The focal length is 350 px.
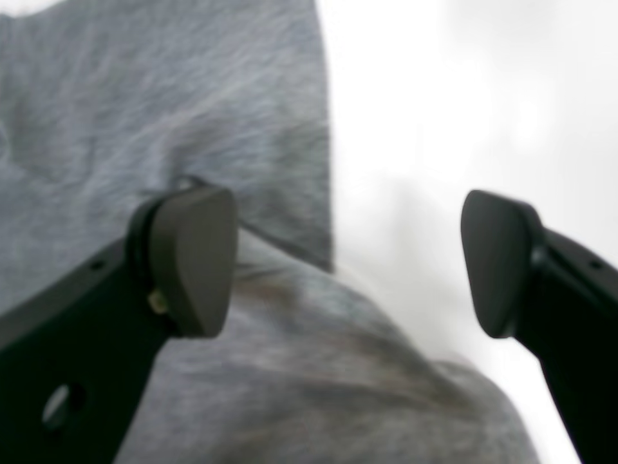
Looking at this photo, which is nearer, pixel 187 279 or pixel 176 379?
pixel 187 279

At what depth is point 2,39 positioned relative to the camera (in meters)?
0.219

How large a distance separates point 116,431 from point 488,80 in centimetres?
18.8

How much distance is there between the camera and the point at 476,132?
0.159 metres

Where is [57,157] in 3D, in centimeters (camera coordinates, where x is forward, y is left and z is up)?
(17.9, 11.8, 3.5)

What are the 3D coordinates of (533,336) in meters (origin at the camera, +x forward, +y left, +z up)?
(0.069, -0.047, -0.022)

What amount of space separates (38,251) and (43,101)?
0.312 feet

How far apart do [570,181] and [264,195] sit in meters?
0.140

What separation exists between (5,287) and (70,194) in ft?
0.163

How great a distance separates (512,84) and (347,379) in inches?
5.99

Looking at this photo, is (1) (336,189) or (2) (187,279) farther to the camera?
(1) (336,189)

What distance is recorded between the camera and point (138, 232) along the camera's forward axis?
75mm

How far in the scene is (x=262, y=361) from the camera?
0.135 m

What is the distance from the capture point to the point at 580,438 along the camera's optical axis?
0.059m

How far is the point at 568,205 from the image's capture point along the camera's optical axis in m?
0.145

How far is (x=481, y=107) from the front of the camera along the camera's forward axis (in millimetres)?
160

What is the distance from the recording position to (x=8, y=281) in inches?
6.52

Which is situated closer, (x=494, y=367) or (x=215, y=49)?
(x=494, y=367)

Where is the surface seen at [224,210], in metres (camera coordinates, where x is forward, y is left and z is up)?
(0.097, 0.022, 0.006)

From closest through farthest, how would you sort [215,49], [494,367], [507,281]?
[507,281], [494,367], [215,49]

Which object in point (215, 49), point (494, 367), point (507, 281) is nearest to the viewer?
point (507, 281)

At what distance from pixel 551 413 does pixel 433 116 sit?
137 millimetres

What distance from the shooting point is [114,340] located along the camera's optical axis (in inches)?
2.70
